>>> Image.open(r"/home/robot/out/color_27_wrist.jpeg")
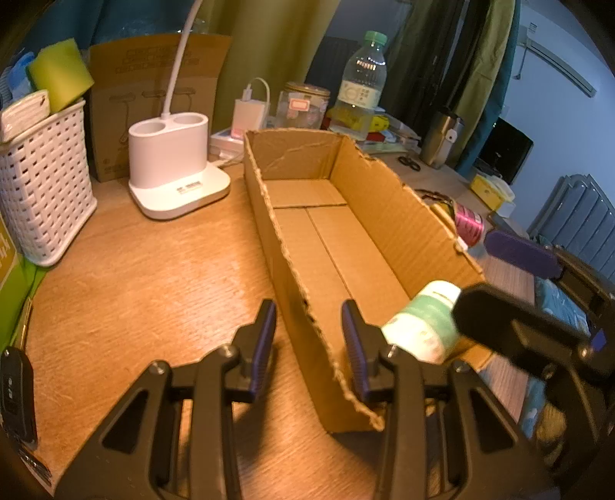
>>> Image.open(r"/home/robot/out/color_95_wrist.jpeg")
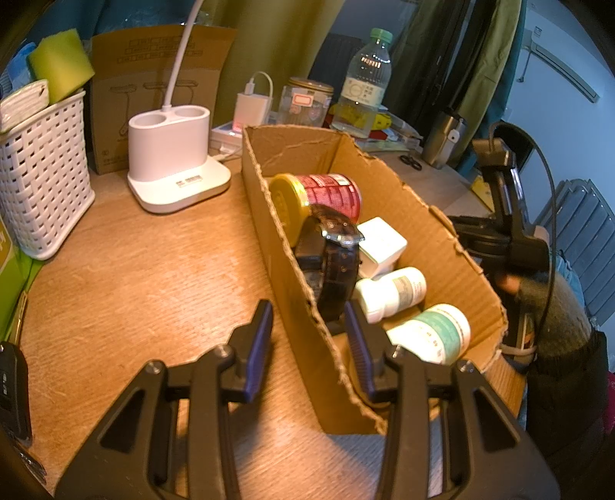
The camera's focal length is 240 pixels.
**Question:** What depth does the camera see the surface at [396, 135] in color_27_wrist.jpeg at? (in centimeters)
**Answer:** 55.8 centimetres

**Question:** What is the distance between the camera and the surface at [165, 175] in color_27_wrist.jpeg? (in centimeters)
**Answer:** 20.0 centimetres

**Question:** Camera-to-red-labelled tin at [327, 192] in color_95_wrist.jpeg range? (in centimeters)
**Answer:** 17.0 centimetres

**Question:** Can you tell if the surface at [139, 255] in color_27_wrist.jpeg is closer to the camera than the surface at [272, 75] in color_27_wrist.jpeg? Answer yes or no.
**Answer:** yes

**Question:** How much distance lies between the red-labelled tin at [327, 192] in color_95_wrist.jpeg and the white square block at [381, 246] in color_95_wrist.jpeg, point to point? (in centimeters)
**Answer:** 5.5 centimetres

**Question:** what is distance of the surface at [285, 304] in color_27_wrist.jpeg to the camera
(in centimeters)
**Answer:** 13.4 centimetres

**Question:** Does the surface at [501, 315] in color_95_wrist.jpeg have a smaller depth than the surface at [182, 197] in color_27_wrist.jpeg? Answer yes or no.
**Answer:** yes

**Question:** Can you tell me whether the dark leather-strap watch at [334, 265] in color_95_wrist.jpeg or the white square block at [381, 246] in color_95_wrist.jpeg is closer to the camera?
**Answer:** the dark leather-strap watch

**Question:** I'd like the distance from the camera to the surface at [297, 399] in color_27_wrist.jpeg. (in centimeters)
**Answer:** 11.7 centimetres

